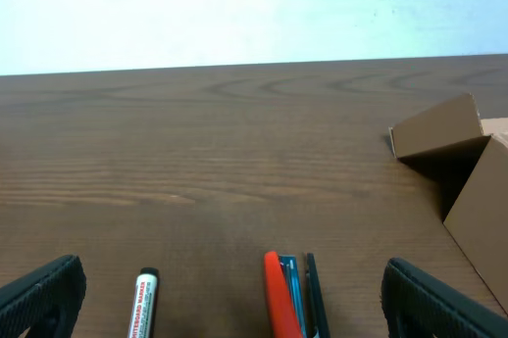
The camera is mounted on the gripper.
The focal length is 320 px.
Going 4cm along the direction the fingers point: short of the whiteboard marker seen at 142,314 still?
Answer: Yes.
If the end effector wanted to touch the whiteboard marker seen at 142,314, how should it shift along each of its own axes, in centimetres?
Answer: You'd move 6.1cm to the left, 12.5cm down and 8.4cm forward.
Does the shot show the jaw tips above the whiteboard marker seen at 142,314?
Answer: Yes.
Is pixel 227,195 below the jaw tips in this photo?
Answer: No.
